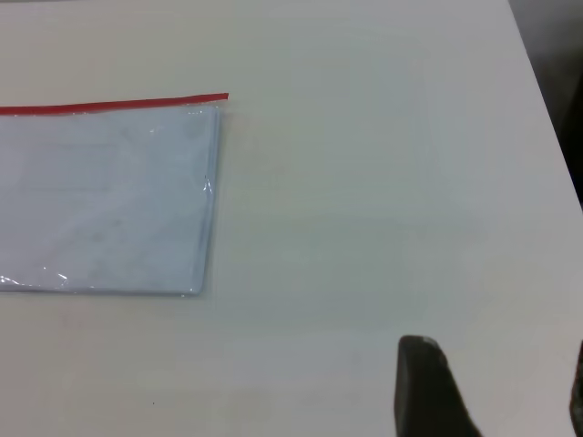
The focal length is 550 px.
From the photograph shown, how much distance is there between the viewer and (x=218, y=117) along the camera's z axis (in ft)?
2.042

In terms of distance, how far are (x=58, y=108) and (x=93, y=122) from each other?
0.047 meters

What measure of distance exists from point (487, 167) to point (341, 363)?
259mm

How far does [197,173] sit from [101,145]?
0.115 metres

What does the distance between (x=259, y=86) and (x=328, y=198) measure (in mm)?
175

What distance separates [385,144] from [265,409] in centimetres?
30.1

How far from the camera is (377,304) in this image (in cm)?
50.4

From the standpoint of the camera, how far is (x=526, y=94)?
2.058 ft

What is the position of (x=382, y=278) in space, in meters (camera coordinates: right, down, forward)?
(0.089, 0.051, 0.516)

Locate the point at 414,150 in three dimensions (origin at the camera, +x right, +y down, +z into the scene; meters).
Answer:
(0.135, -0.077, 0.590)

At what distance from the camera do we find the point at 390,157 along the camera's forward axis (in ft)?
1.923

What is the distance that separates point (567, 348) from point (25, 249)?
1.644 feet

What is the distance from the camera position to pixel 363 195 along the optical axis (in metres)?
0.562

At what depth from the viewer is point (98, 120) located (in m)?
0.625

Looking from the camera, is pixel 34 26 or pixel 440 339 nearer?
pixel 440 339

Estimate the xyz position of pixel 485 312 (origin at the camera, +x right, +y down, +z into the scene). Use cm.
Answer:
(17.6, 7.9, 49.3)

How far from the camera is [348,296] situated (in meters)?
0.508

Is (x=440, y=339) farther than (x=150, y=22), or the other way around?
(x=150, y=22)

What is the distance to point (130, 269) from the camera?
52.7cm

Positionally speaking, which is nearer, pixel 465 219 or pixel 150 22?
pixel 465 219

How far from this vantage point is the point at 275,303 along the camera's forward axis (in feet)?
1.661
